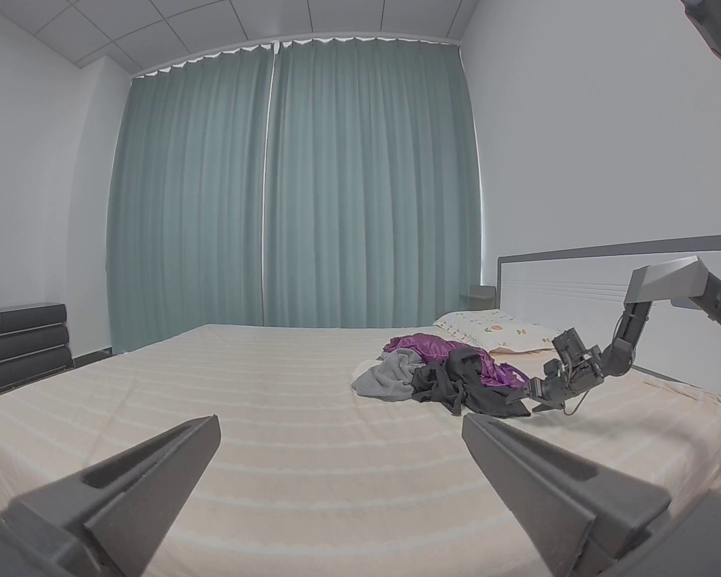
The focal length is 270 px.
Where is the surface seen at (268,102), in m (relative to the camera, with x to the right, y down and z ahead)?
(-0.737, -1.552, 1.843)

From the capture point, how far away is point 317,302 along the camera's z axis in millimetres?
1947

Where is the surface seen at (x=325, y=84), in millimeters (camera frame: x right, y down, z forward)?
(-262, -1699, 1860)

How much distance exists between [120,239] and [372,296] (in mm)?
2331

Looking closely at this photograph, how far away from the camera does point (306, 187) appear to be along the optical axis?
189.8cm

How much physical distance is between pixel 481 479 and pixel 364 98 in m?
2.401

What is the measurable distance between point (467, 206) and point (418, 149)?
1.932ft

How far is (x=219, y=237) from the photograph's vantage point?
1892 millimetres

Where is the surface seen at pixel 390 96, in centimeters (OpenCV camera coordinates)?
(26.9, -157.1, 188.9)

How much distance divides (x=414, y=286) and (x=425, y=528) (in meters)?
1.768

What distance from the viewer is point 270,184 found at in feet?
6.176

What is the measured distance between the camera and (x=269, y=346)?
1158 mm

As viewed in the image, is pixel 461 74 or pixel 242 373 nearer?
pixel 242 373

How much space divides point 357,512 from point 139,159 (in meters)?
2.950

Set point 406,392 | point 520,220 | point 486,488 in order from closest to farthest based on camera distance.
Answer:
point 486,488 < point 406,392 < point 520,220

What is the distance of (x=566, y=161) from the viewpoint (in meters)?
1.011

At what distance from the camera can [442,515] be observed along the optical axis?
0.955 feet

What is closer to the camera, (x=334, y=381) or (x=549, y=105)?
(x=334, y=381)

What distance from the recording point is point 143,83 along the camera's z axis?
1.764 metres

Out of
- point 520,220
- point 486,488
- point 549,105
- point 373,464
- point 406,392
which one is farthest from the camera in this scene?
point 520,220

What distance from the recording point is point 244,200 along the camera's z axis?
74.09 inches

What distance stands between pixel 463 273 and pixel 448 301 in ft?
0.813
